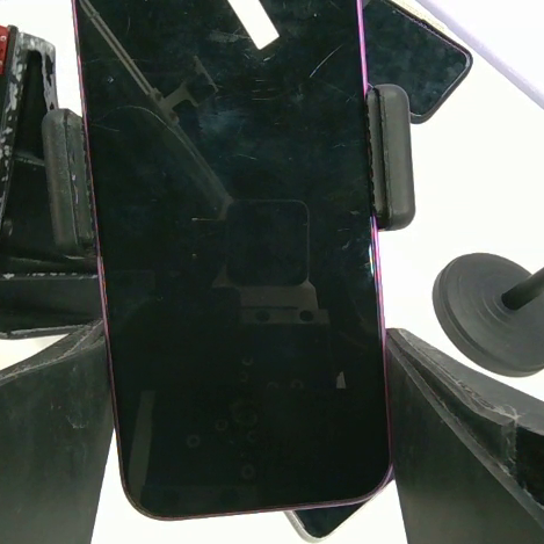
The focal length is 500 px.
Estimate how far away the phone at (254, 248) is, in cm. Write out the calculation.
True span ≈ 6.4 cm
Edges: (100, 261), (376, 238)
Span in pixels = √((376 - 100)² + (261 - 238)²) = 277 px
Distance from the camera = focal length · true span / span in pixels = 500 · 6.4 / 277 = 11.6 cm
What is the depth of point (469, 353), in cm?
39.1
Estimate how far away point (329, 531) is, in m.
0.295
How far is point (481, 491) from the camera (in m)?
0.080
